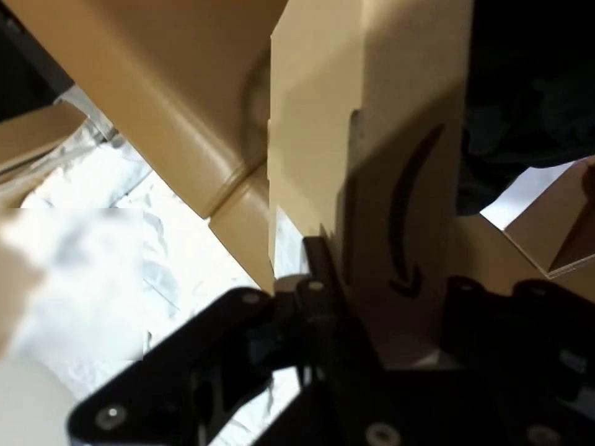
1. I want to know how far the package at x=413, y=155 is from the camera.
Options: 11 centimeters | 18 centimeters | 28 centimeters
11 centimeters
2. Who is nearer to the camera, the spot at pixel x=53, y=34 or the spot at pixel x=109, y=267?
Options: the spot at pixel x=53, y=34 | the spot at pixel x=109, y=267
the spot at pixel x=53, y=34
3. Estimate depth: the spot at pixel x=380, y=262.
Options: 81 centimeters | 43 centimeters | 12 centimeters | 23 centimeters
12 centimeters
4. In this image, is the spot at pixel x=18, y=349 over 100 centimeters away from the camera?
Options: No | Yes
Yes
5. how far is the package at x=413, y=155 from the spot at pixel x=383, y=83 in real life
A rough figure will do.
2 centimeters
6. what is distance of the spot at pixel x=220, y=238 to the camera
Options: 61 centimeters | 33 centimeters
61 centimeters
